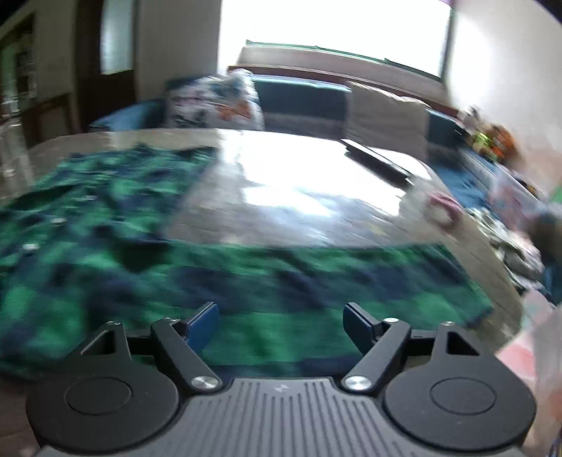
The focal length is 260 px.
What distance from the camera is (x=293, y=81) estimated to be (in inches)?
62.74

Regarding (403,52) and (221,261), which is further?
(403,52)

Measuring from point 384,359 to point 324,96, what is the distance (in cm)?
188.3

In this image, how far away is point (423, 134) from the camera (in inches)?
59.03

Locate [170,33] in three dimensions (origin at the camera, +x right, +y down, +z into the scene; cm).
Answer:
(-89.0, -171.1, 145.9)

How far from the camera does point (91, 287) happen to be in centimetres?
17.5

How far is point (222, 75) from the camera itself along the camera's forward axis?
1.544m

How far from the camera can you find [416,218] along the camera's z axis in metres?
0.332

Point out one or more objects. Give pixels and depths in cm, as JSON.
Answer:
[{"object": "shirt", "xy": [246, 281], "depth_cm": 21.4}]

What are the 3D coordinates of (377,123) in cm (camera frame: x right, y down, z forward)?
(64.6, -80.4, 153.4)

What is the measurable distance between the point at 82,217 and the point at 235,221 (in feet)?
0.712

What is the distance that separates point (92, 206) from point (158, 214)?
0.126 metres

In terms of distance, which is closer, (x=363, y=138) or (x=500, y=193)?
(x=500, y=193)

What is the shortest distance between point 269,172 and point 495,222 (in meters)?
1.103

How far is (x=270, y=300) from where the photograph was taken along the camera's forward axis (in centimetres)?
20.2

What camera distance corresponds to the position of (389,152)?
54.3cm

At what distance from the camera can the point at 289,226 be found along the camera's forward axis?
0.941 feet

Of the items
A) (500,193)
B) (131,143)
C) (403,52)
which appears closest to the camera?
(131,143)
